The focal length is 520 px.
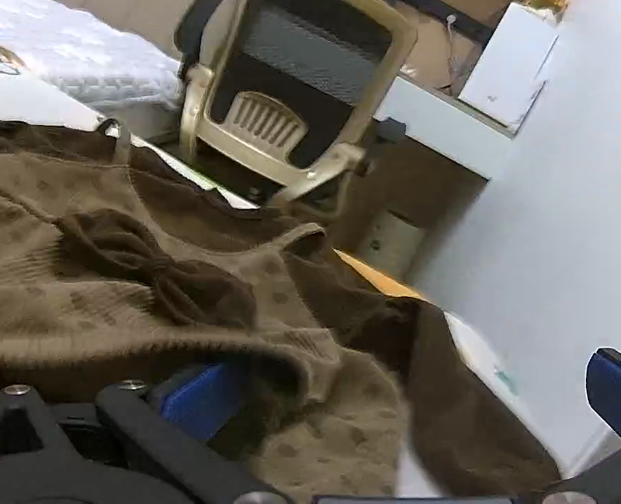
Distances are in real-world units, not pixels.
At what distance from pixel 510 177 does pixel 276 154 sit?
26.03 inches

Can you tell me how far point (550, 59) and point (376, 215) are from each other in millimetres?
890

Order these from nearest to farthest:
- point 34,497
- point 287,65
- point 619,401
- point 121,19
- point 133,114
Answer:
point 34,497, point 619,401, point 133,114, point 287,65, point 121,19

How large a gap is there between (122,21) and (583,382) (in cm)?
159.1

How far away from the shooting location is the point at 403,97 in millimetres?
1550

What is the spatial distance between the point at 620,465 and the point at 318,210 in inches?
48.86

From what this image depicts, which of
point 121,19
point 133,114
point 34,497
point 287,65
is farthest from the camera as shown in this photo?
point 121,19

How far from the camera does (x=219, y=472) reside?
0.069 m

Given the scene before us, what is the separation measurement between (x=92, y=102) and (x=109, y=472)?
93.5cm

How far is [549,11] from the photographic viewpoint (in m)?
1.578

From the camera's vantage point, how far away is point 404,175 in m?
1.978

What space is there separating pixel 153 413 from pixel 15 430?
28 millimetres

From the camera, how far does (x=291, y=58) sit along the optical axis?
121.0 centimetres

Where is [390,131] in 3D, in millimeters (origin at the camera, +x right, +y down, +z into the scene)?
(197, -301, 1277)

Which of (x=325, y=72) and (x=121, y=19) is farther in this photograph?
(x=121, y=19)

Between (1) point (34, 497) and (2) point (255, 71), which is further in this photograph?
(2) point (255, 71)

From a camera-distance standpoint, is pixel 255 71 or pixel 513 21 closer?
pixel 255 71

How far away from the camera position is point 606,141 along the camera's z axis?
0.902 metres

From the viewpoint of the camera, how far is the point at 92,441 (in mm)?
87

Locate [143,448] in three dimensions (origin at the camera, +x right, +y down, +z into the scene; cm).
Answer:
(-2.7, 3.0, 7.4)

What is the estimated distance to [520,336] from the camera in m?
0.924

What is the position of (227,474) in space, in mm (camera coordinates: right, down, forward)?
(-13, 31, 68)

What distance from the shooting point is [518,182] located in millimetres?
1297
